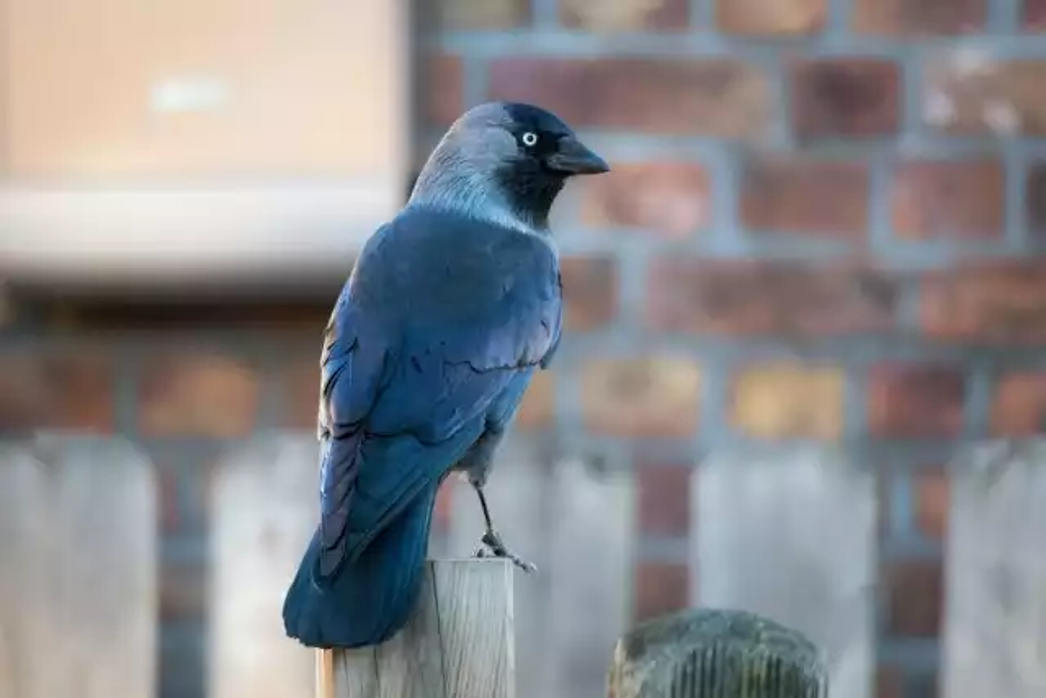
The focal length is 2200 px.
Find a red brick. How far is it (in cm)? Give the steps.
Pixel: (643, 93)
Edges: (489, 77), (770, 103)
Apparent size = sqrt((770 - 489)**2 + (103 - 77)**2) = 282 px
Actual size ~ 20.2 cm
Depth = focal length * actual size / apparent size = 2200 * 20.2 / 282 = 157.6 cm
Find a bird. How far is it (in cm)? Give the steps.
Pixel: (430, 362)
Edges: (327, 646), (528, 107)
Apparent size = sqrt((528 - 327)**2 + (646 - 107)**2) = 575 px
Actual size ~ 33.5 cm
Depth = focal length * actual size / apparent size = 2200 * 33.5 / 575 = 128.2 cm
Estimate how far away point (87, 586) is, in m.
1.52
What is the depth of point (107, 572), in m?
1.52
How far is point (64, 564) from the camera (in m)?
1.52
